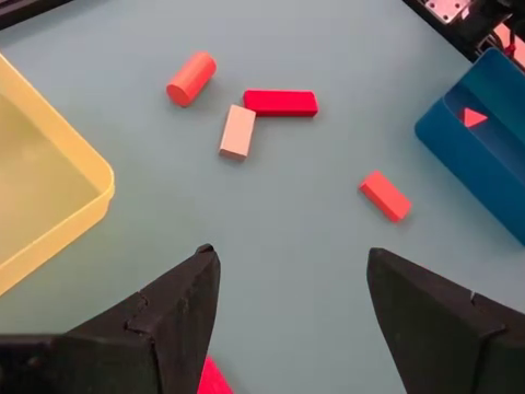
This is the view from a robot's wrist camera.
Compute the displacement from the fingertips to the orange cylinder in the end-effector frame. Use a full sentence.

Along the gripper's own axes, the orange cylinder is offset from the fingertips by 93 millimetres left, 41 millimetres up and 300 millimetres forward.

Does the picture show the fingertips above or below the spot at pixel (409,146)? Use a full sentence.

In the picture, the fingertips are below the spot at pixel (409,146).

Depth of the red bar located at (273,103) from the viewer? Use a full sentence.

From the lens, the red bar located at (273,103) is about 418 millimetres away.

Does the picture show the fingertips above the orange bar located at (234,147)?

No.

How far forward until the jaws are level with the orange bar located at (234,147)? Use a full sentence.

For the fingertips to be even with the orange bar located at (234,147), the arm must advance 281 millimetres.

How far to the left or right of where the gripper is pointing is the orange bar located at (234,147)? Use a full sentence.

Measured sideways from the fingers, the position of the orange bar located at (234,147) is 42 millimetres left.

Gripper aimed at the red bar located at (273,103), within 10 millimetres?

no

